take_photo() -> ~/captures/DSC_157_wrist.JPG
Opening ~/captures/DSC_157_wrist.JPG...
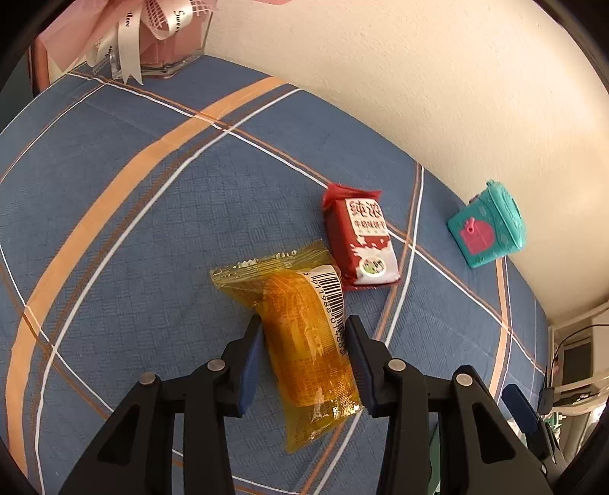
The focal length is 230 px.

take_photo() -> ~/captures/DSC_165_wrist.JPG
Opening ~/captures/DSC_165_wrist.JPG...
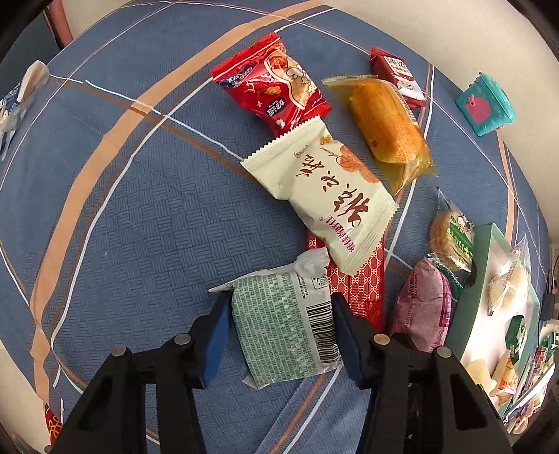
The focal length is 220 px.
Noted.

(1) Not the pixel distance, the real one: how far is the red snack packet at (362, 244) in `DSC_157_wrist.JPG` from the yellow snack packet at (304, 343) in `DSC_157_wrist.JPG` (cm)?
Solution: 8.4
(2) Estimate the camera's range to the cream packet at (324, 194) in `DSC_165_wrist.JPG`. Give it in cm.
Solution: 11.9
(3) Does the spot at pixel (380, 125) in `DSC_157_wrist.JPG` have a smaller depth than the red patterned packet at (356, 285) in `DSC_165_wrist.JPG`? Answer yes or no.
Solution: No.
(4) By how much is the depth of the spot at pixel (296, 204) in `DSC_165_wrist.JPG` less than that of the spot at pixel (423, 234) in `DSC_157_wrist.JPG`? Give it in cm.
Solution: 9.8
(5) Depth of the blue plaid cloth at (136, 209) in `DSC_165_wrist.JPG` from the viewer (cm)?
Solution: 12.7
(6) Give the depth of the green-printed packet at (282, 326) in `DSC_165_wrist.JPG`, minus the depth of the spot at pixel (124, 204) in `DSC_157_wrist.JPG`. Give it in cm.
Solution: -2.7
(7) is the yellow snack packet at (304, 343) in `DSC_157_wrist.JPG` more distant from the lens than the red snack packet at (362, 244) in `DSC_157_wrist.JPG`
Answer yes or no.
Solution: No.
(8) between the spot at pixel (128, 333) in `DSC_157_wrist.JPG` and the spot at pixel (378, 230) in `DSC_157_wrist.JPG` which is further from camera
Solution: spot at pixel (378, 230) in `DSC_157_wrist.JPG`
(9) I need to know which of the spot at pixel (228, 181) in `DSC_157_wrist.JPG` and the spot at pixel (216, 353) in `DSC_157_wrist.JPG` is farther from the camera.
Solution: spot at pixel (228, 181) in `DSC_157_wrist.JPG`
